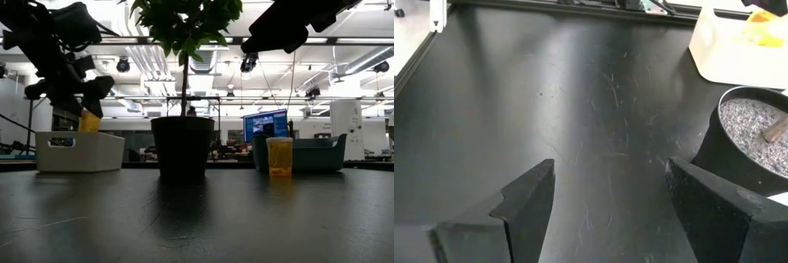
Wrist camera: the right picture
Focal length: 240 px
[INFO] the plant pot at x=769, y=146 left/right from fingers: Right: 166 millimeters
[INFO] fingertip approach offset of the plant pot at x=769, y=146: 119 millimeters
